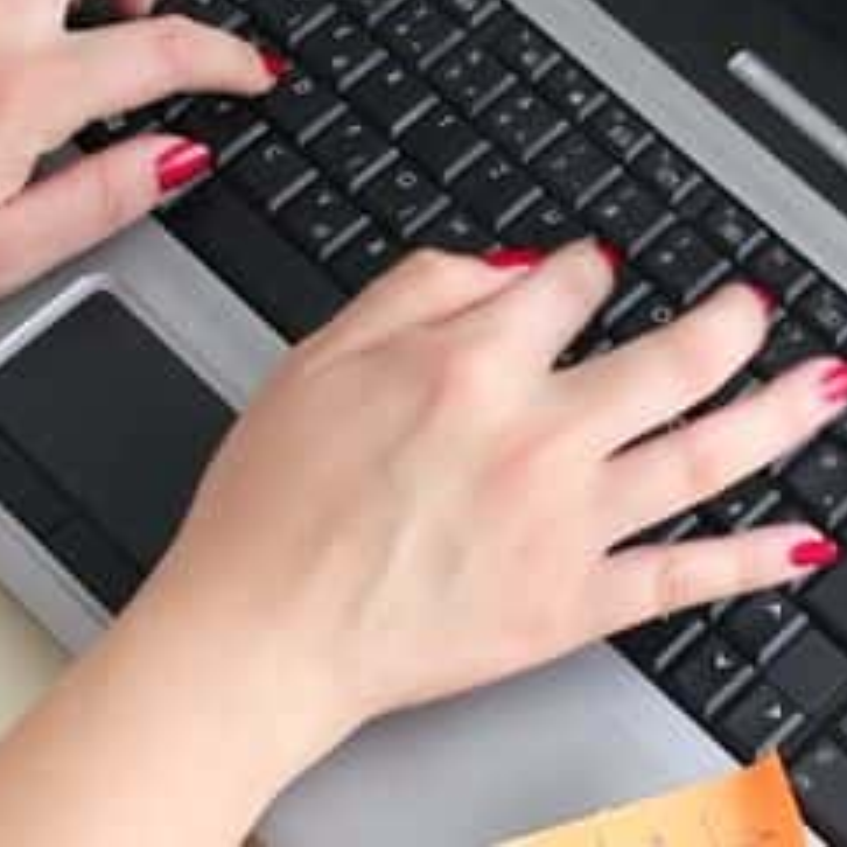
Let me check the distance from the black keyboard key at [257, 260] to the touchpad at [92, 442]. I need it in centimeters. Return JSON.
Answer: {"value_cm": 6.4}
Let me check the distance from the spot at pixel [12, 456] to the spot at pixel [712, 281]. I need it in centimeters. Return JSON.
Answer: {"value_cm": 18.0}
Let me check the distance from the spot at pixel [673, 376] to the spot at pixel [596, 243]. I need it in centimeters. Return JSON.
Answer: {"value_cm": 5.6}
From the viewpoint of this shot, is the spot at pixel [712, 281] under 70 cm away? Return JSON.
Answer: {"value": false}
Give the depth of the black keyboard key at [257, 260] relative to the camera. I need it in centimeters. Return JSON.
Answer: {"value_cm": 96.9}
